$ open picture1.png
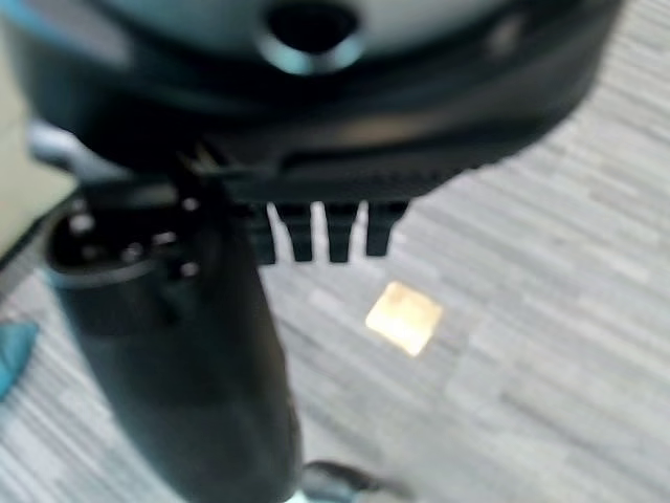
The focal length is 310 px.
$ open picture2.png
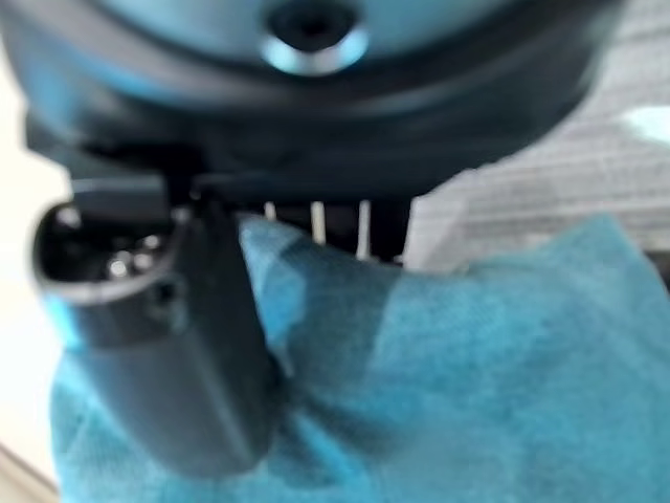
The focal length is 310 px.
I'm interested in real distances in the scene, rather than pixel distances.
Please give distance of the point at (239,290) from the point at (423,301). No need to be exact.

63 millimeters.

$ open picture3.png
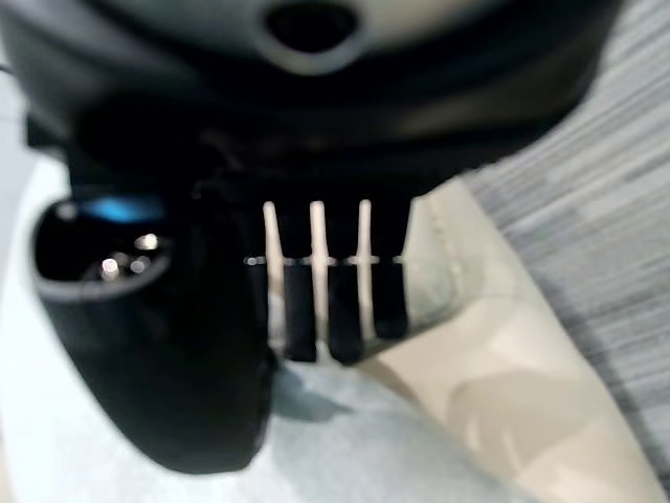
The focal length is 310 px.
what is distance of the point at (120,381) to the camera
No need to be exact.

71 millimeters.

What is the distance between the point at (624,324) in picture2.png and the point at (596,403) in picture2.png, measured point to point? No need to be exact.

35 millimeters.

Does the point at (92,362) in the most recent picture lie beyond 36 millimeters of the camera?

Yes.

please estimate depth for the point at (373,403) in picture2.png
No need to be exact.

120 millimeters.

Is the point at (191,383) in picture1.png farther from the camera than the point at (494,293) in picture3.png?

No.

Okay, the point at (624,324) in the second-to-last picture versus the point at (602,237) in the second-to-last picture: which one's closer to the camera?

The point at (624,324) in the second-to-last picture.

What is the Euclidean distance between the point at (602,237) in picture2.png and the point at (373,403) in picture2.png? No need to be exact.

143 millimeters.

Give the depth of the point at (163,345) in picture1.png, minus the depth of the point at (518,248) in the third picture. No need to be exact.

-538 millimeters.

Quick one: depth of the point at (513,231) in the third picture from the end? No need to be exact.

688 millimeters.

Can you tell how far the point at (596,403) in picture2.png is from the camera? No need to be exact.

121 millimeters.

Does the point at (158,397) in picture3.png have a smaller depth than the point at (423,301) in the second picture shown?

Yes.

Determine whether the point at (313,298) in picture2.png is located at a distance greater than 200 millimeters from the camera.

No.

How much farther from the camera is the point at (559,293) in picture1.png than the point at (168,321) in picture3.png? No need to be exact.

559 millimeters.

